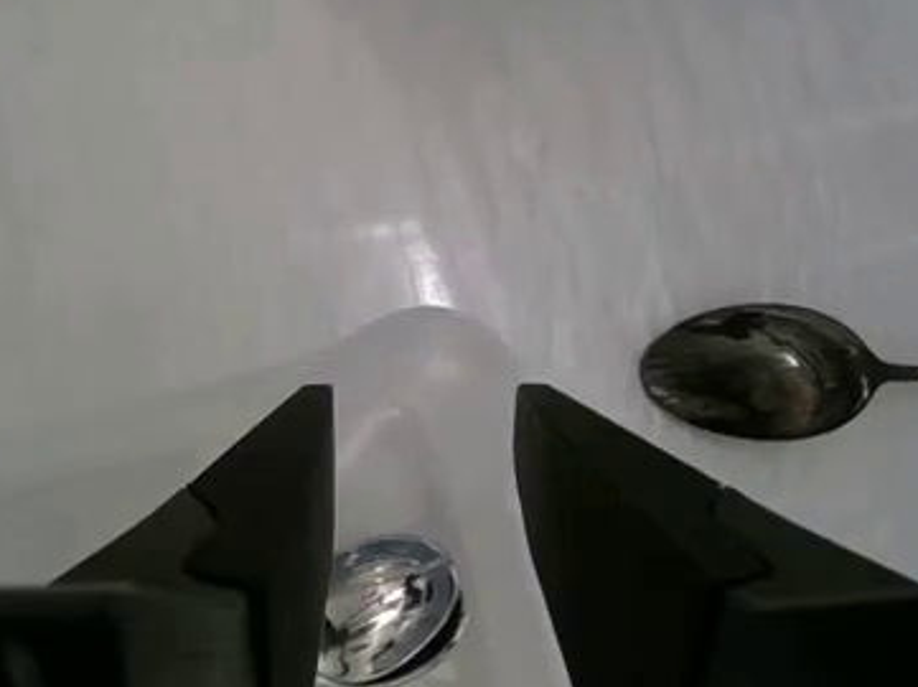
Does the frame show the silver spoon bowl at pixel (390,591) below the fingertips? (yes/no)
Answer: yes
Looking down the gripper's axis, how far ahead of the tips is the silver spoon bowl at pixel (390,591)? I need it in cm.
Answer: 7.5 cm
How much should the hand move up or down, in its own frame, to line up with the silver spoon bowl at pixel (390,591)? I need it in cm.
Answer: 9.3 cm down
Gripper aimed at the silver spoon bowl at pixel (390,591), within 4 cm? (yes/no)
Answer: no
